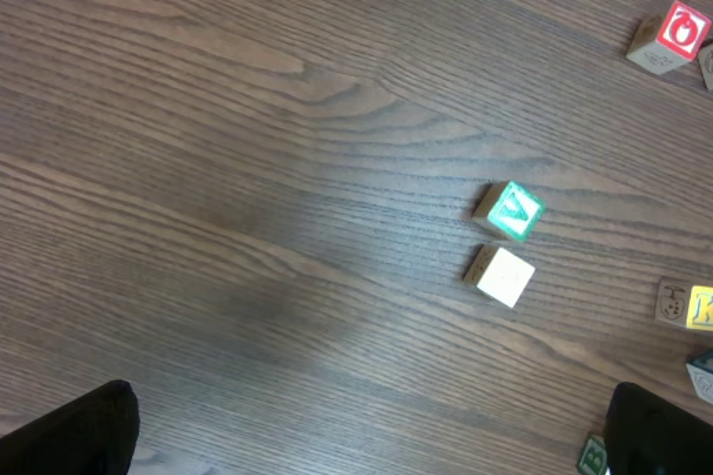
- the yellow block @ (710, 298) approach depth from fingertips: 7.4 in
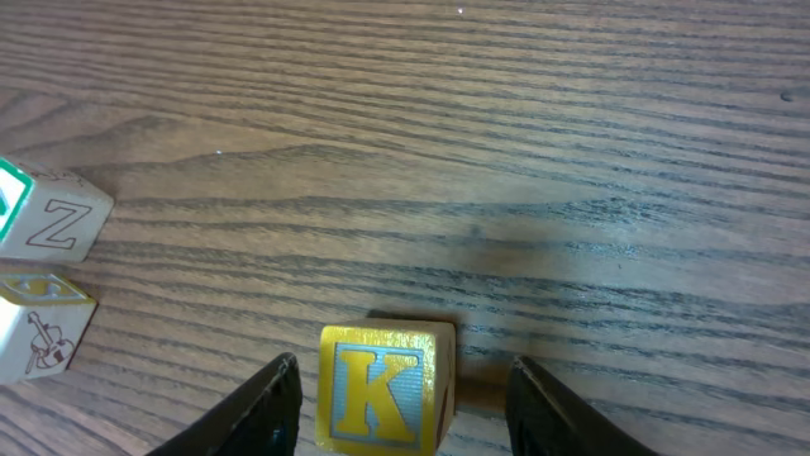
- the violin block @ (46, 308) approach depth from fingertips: 1.8 in
